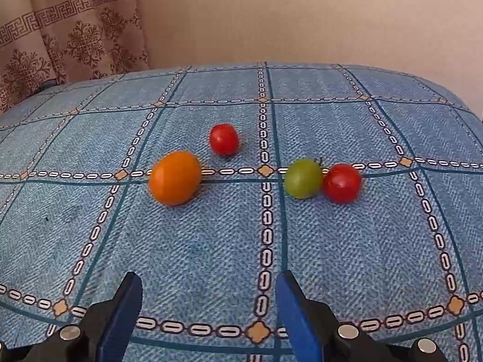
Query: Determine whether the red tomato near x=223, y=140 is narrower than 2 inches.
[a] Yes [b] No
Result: [a]
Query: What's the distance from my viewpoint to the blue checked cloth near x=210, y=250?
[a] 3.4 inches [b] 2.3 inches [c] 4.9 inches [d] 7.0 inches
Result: [d]
